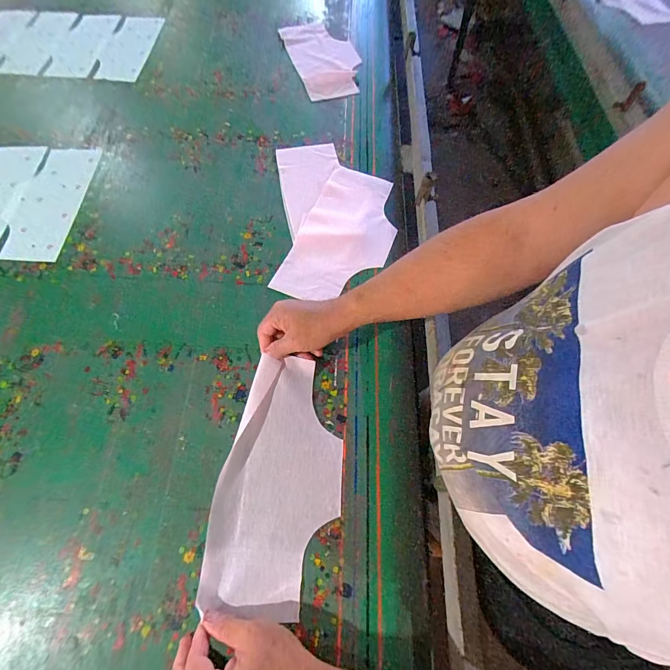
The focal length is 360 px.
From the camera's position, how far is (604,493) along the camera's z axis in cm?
23.5

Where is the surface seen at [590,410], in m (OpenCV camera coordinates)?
(0.179, 0.054, 0.253)

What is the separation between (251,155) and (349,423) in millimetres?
576

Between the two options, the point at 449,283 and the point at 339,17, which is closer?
the point at 449,283

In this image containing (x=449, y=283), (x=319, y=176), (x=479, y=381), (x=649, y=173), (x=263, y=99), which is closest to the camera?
(x=649, y=173)

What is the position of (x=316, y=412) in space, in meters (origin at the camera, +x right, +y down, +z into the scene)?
(-0.026, 0.112, 0.518)

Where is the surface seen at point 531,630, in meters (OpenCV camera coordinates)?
(0.217, 0.328, 0.391)

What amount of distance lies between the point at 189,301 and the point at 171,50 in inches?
28.14

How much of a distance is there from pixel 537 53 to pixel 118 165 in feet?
4.14

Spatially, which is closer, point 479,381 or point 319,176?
point 479,381

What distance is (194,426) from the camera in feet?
1.67

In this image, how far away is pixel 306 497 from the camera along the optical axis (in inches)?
18.56

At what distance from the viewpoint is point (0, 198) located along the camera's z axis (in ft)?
2.27

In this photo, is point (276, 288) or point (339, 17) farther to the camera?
point (339, 17)

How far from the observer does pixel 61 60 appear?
2.905 ft

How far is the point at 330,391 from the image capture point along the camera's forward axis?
536 millimetres

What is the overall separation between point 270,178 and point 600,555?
2.434ft

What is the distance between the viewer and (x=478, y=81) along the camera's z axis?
4.526ft

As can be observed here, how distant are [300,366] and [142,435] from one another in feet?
0.78

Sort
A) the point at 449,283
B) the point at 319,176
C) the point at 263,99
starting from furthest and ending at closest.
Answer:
the point at 263,99, the point at 319,176, the point at 449,283

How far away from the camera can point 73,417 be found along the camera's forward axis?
1.661 ft

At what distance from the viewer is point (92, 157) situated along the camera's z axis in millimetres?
745

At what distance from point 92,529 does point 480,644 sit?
49.2 cm
